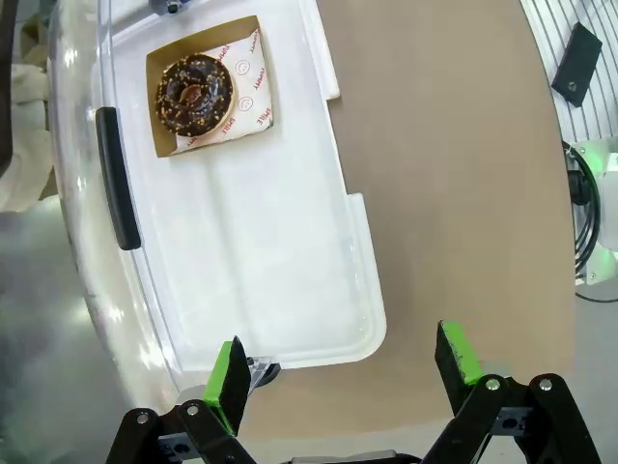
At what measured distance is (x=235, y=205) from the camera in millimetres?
383

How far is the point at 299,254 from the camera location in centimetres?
37.9

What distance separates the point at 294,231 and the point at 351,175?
84 mm

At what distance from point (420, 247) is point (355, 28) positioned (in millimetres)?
249

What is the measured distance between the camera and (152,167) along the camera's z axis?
392 millimetres

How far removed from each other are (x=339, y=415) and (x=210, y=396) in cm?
36.2

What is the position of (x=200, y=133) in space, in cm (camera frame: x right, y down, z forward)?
(-11.3, -10.8, 34.5)

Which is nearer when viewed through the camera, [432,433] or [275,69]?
[275,69]

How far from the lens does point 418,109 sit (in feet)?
1.109

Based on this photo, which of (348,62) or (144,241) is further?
(144,241)

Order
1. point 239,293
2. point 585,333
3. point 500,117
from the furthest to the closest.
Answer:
1. point 585,333
2. point 239,293
3. point 500,117

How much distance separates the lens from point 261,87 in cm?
34.7

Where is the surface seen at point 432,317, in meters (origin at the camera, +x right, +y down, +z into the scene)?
(0.139, 0.091, 0.372)

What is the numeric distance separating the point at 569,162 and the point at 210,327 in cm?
56.9

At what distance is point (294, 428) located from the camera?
16.84 inches

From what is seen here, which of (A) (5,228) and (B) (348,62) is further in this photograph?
(A) (5,228)

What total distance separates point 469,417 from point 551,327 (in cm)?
37.7

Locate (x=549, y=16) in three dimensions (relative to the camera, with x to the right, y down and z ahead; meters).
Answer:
(0.406, -0.370, 0.401)

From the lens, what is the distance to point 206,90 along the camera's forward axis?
1.106 ft

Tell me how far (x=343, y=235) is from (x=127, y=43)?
0.358 m

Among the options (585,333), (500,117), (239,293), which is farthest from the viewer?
(585,333)

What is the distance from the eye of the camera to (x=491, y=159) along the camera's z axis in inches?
13.13

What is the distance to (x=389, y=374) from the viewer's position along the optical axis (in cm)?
39.2
